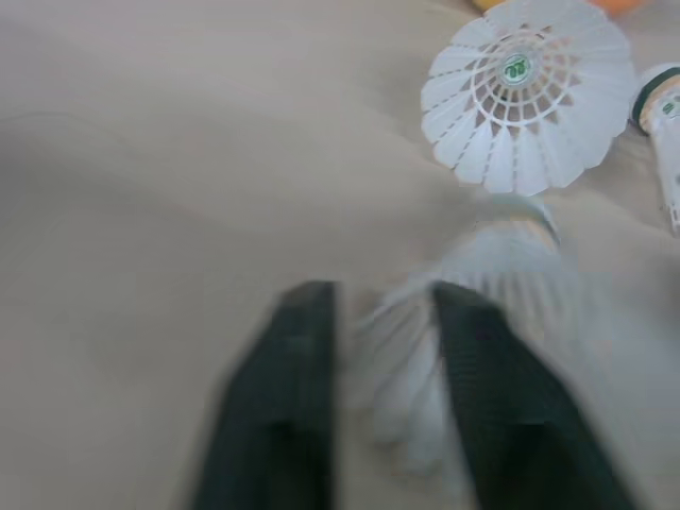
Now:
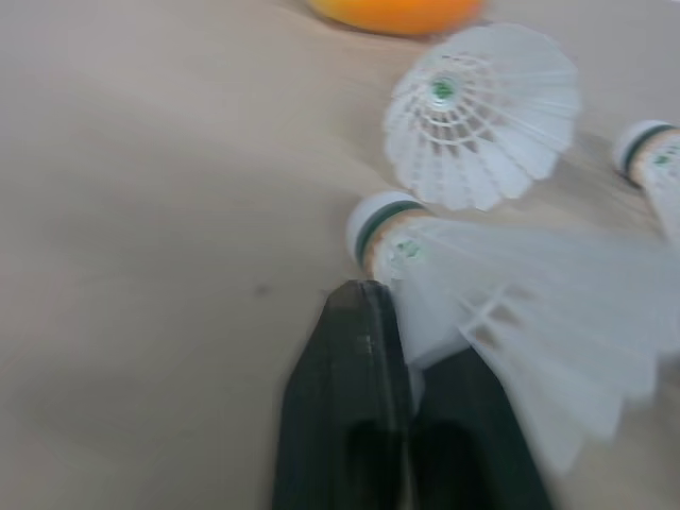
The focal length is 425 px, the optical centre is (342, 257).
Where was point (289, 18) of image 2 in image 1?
[456, 17]
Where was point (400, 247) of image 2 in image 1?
moved
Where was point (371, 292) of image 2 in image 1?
on the gripper
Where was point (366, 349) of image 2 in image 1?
on the gripper
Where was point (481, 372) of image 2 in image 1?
on the gripper
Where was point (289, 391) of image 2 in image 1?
on the gripper
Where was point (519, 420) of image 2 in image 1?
on the gripper
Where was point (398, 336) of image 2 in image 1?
on the gripper
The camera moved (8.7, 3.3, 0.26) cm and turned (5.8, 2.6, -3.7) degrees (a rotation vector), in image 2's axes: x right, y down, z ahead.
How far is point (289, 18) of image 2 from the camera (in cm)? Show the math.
Match in image 1: (456, 17)
Lens distortion: small
With the camera's turn undone = (456, 17) rotated by (-5.8, -2.6, 3.7) degrees = (444, 80)
Parallax in x = 444 - 289 = 155 px
Pixels from centre = 444 - 342 = 102 px
Depth = (focal length * move right - pixels from centre * move ahead) / parallax = (425 * 8.7 - 102 * 0.26) / 155 = (3697.5 - 26.52) / 155 = 3670.98 / 155 = 23.7 cm
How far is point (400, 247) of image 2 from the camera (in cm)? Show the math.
Match in image 1: it moved, so can't triangulate
Depth by eye ≈ 10.5 cm
